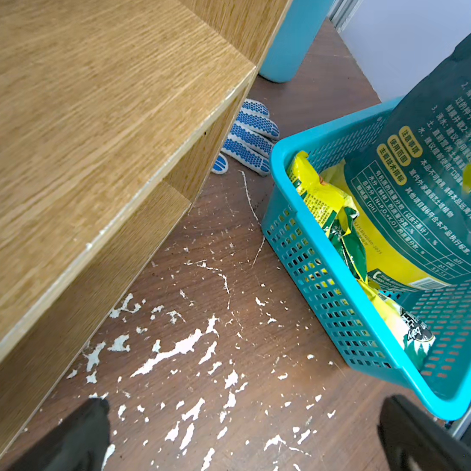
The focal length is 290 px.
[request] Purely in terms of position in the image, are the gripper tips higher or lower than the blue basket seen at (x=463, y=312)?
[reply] The gripper tips are lower in the image.
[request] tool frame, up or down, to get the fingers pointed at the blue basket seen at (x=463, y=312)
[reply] In the tool frame, the vertical direction toward the blue basket seen at (x=463, y=312) is down.
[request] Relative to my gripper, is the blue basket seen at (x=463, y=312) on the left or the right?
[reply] In the photo, the blue basket seen at (x=463, y=312) is found to the right of the gripper.
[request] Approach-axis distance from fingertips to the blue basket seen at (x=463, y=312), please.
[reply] The along-axis distance from the fingertips to the blue basket seen at (x=463, y=312) works out to 199 mm.
